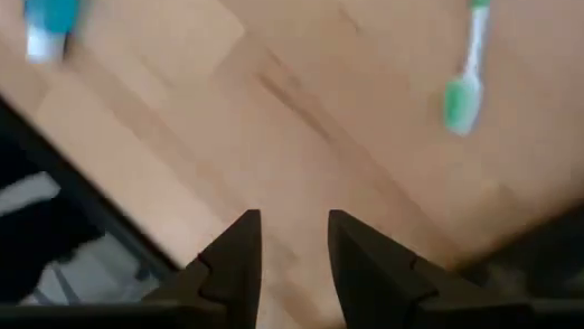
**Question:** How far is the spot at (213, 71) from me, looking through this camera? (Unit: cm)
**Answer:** 24.0 cm

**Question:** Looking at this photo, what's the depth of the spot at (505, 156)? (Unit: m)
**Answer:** 0.222 m

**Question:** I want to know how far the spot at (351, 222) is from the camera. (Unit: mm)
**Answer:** 97 mm

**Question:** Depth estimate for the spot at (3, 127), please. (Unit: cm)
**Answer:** 28.9 cm

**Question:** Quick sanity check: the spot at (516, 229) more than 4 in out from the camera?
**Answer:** yes

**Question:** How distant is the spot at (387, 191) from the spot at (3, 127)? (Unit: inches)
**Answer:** 12.4 in

